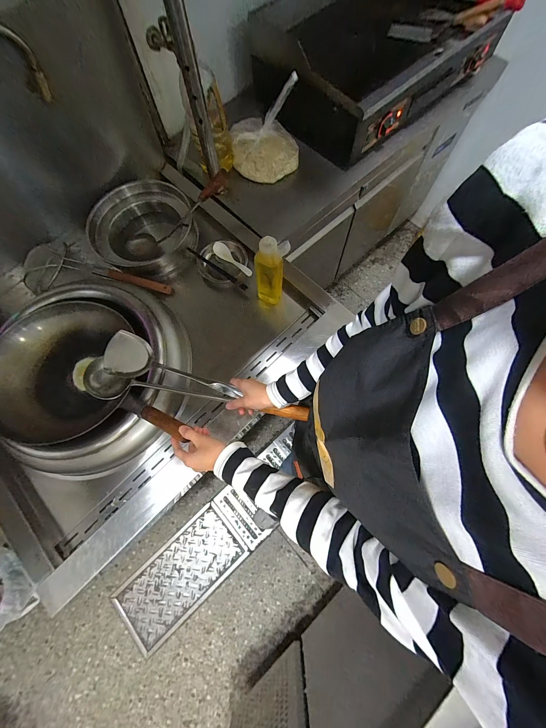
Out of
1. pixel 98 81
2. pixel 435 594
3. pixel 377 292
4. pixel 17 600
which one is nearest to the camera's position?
pixel 435 594

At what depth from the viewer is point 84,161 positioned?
0.941 m

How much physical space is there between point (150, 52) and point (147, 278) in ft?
2.048

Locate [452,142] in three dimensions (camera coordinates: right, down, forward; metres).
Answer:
(0.812, -1.001, 1.216)

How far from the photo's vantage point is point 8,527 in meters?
0.605

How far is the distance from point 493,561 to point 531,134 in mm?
270

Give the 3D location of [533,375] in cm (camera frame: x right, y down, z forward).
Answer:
(15.7, 0.7, 16.2)

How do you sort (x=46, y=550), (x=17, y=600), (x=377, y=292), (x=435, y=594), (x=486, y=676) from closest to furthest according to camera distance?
(x=486, y=676)
(x=435, y=594)
(x=46, y=550)
(x=17, y=600)
(x=377, y=292)

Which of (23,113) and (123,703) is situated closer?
(23,113)

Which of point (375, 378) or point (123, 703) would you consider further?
point (123, 703)

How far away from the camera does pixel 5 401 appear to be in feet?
1.949

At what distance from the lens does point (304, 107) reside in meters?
0.783

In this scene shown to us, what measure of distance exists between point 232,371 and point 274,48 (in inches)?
36.13

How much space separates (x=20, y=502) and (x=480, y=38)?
5.899ft

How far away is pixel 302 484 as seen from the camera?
0.416 m

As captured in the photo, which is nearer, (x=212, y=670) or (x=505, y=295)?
(x=505, y=295)

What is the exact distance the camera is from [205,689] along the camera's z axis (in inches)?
43.11

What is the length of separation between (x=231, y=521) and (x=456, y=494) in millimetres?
1301

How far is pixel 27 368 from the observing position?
636 mm

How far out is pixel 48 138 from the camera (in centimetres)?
86.4

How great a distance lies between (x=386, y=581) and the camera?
0.264 meters

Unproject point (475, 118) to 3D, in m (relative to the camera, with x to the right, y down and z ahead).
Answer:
(0.890, -1.082, 1.182)

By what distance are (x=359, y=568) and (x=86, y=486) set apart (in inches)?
27.84
